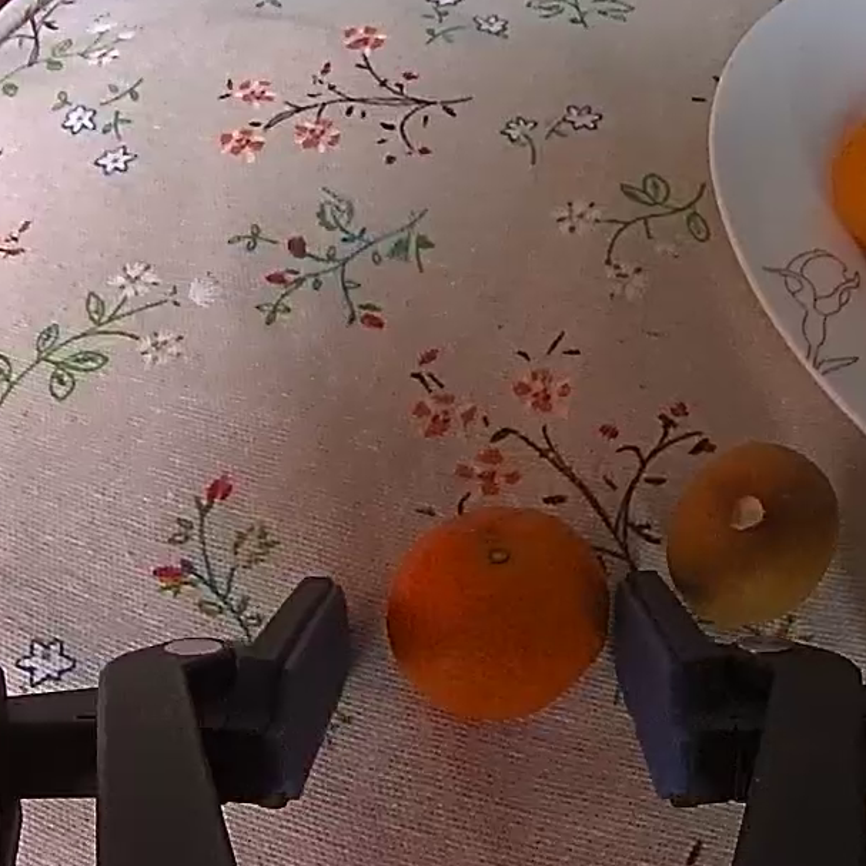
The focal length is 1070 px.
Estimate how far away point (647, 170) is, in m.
0.238
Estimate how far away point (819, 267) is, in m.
0.203
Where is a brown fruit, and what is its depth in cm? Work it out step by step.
Location: (752, 527)
Endpoints: (752, 442), (752, 624)
Size in the image = 624 − 442 = 182 px
True size ≈ 2.8 cm
Depth = focal length × true size ÷ size in the image = 1070 × 2.8 ÷ 182 = 16.5 cm
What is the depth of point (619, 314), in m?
0.211
